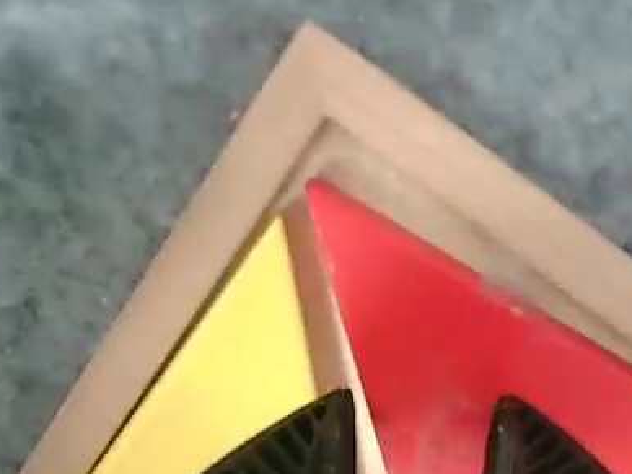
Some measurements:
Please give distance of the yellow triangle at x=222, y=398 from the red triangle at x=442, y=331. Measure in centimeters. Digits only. 3.9
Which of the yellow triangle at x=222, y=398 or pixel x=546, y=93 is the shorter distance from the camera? pixel x=546, y=93
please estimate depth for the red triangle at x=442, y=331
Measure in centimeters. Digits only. 11.8
